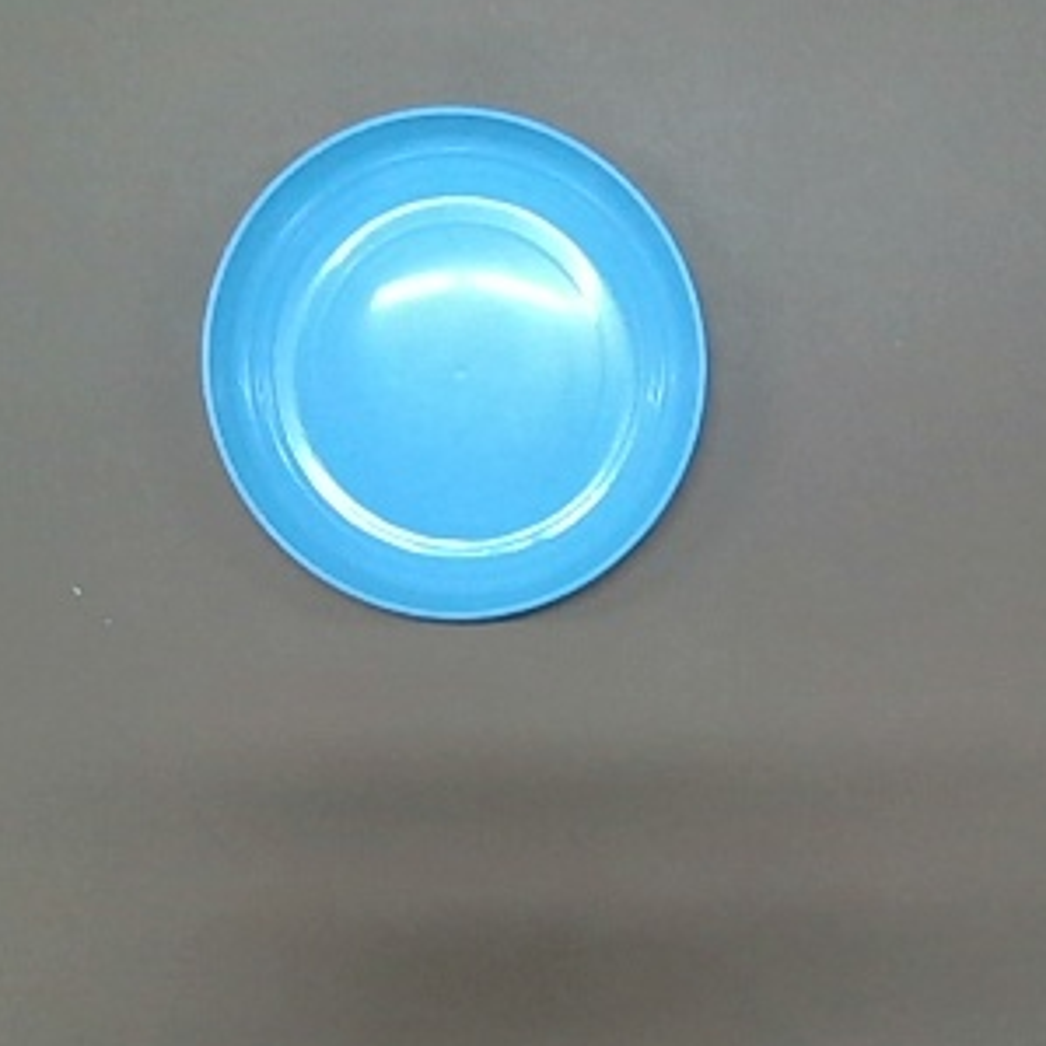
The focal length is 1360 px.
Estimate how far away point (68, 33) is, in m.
0.53
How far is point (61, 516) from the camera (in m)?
0.56
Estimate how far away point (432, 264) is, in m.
0.54
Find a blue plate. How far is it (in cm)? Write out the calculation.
Pixel: (453, 306)
Edges: (454, 110), (454, 617)
Apparent size = 617 - 110 = 507 px
True size ≈ 19.7 cm
Distance from the camera = focal length · true size / apparent size = 1360 · 19.7 / 507 = 52.8 cm
